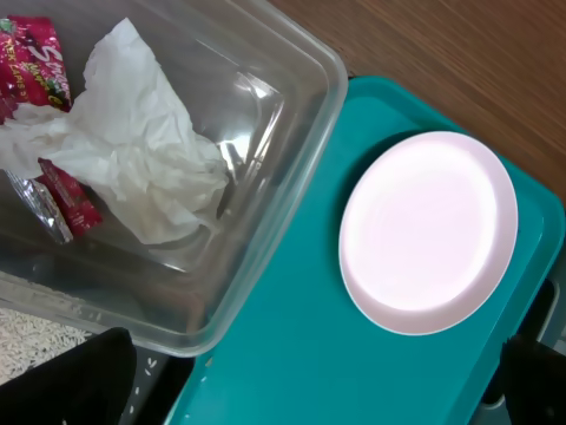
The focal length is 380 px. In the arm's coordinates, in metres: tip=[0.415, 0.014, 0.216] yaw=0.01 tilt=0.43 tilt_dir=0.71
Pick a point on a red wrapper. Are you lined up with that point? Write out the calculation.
Red wrapper: pixel (13, 59)
Spot straight below the gripper: (225, 207)
Error right in the image: about -0.121 m
Error up in the image: about 0.097 m
Image right, in the arm's axes = (cos(yaw), sin(yaw)) = (cos(0.01), sin(0.01)) = (1.000, 0.010)
Image up, in the arm's axes = (-sin(yaw), cos(yaw)) = (-0.010, 1.000)
Move = error right * image right + error up * image up = -0.121 * (1.000, 0.010) + 0.097 * (-0.010, 1.000) = (-0.122, 0.096) m
Goal = tip + move = (0.415, 0.014) + (-0.122, 0.096) = (0.293, 0.110) m
Distance to move = sqrt((-0.122)^2 + 0.096^2) = 0.155 m
Lined up (within 0.02 m)? 0.155 >= 0.02, so no
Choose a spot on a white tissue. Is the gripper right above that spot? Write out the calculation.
White tissue: pixel (119, 141)
Spot straight below the gripper: (225, 207)
Error right in the image: about -0.066 m
Error up in the image: about 0.051 m
Image right, in the arm's axes = (cos(yaw), sin(yaw)) = (cos(0.01), sin(0.01)) = (1.000, 0.010)
Image up, in the arm's axes = (-sin(yaw), cos(yaw)) = (-0.010, 1.000)
Move = error right * image right + error up * image up = -0.066 * (1.000, 0.010) + 0.051 * (-0.010, 1.000) = (-0.067, 0.050) m
Goal = tip + move = (0.415, 0.014) + (-0.067, 0.050) = (0.348, 0.064) m
Distance to move = sqrt((-0.067)^2 + 0.050^2) = 0.084 m
Lined up (within 0.02 m)? 0.084 >= 0.02, so no
